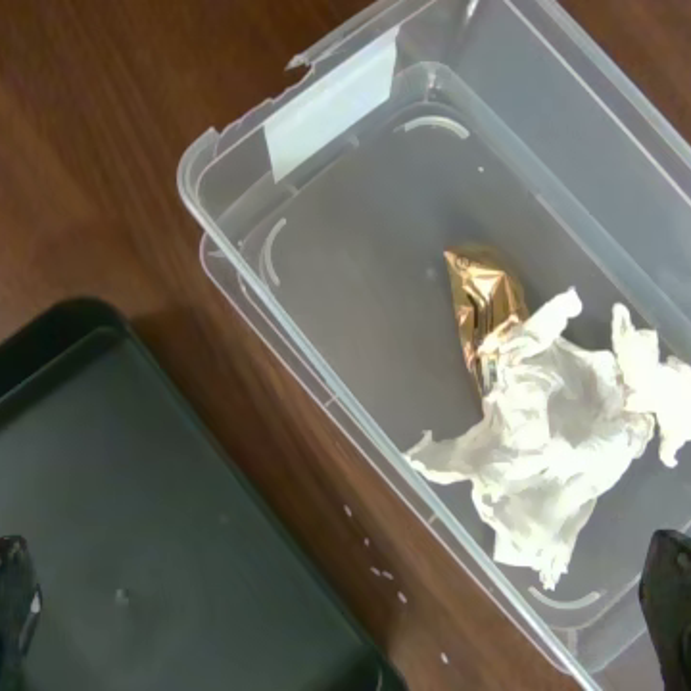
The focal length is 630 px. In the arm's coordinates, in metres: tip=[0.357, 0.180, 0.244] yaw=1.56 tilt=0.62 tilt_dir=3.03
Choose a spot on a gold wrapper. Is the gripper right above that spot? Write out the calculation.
Gold wrapper: pixel (486, 288)
Spot straight below the gripper: (311, 479)
Gap right in the picture ~ 0.091 m
Gap up in the picture ~ 0.102 m
Picture right, in the arm's axes = (cos(yaw), sin(yaw)) = (cos(1.56), sin(1.56)) = (0.011, 1.000)
Picture up, in the arm's axes = (-sin(yaw), cos(yaw)) = (-1.000, 0.011)
Move = gap right * picture right + gap up * picture up = 0.091 * (0.011, 1.000) + 0.102 * (-1.000, 0.011) = (-0.101, 0.092) m
New position = tip + move = (0.357, 0.180) + (-0.101, 0.092) = (0.256, 0.272) m
Distance to move = sqrt((-0.101)**2 + 0.092**2) = 0.137 m
Lined up (within 0.02 m)? 0.137 >= 0.02, so no
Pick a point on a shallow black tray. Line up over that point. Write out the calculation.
Shallow black tray: pixel (56, 452)
Spot straight below the gripper: (311, 479)
Gap right in the picture ~ -0.138 m
Gap up in the picture ~ 0.015 m
Picture right, in the arm's axes = (cos(yaw), sin(yaw)) = (cos(1.56), sin(1.56)) = (0.011, 1.000)
Picture up, in the arm's axes = (-sin(yaw), cos(yaw)) = (-1.000, 0.011)
Move = gap right * picture right + gap up * picture up = -0.138 * (0.011, 1.000) + 0.015 * (-1.000, 0.011) = (-0.017, -0.138) m
New position = tip + move = (0.357, 0.180) + (-0.017, -0.138) = (0.340, 0.042) m
Distance to move = sqrt((-0.017)**2 + (-0.138)**2) = 0.139 m
Already lined up (within 0.02 m)? 0.139 >= 0.02, so no
